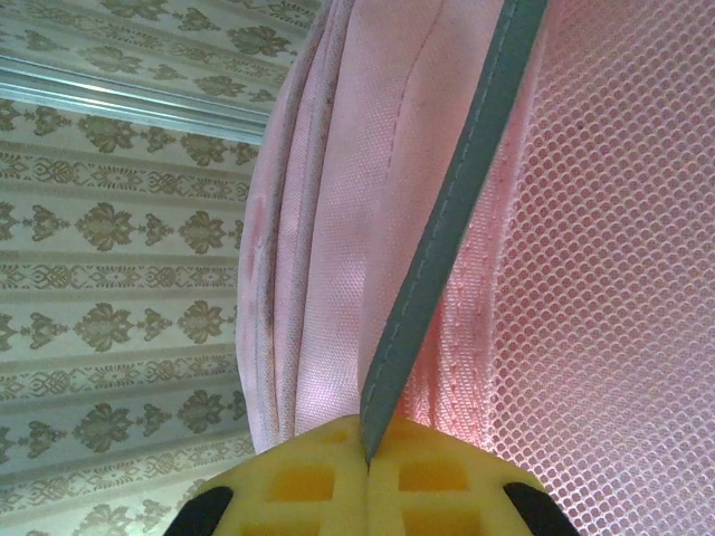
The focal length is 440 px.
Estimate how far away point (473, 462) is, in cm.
6.9
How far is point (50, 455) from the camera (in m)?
0.570
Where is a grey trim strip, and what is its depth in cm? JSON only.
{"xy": [26, 80], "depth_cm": 54.0}
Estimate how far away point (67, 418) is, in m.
0.582
